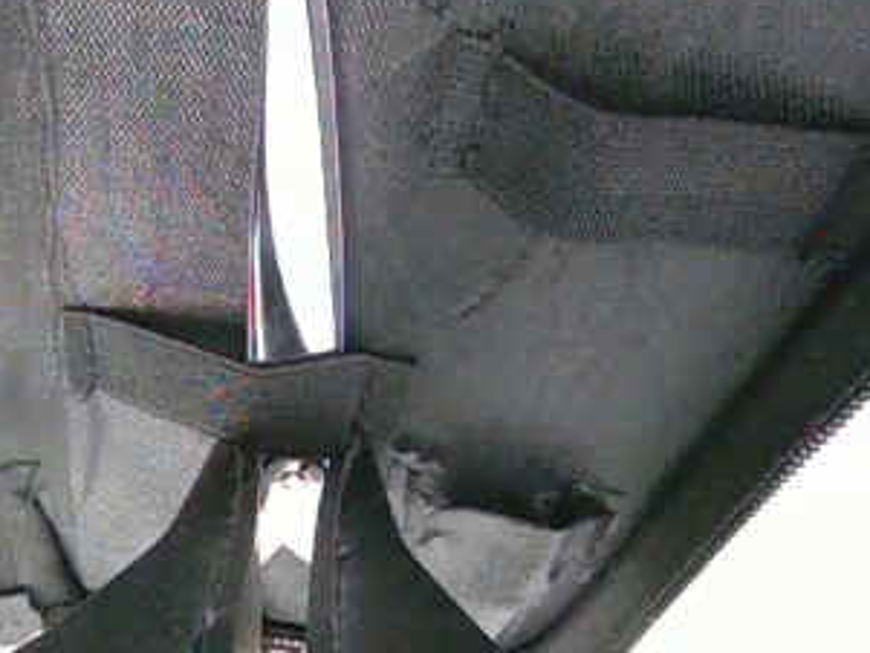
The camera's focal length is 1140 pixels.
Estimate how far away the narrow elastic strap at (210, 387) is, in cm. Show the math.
Physical span ≈ 4.2 cm
Opposite edges: (69, 366), (395, 415)
Span in the image = √((395 − 69)² + (415 − 366)²) = 330 px
Distance from the camera = focal length × physical span / span in the image = 1140 × 4.2 / 330 = 14.5 cm
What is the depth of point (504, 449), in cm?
14.7
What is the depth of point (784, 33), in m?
0.094
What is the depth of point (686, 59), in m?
0.098
